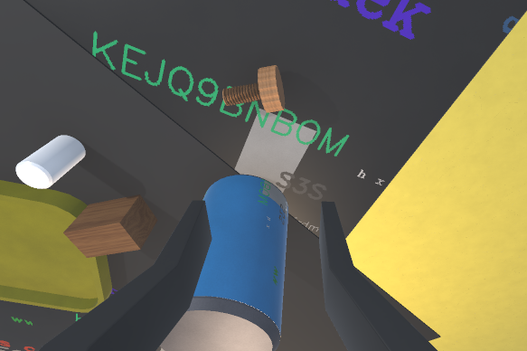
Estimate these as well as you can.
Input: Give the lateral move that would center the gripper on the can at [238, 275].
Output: left 21 millimeters
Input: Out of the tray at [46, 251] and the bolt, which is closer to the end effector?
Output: the bolt
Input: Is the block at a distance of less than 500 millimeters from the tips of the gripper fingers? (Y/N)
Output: Y
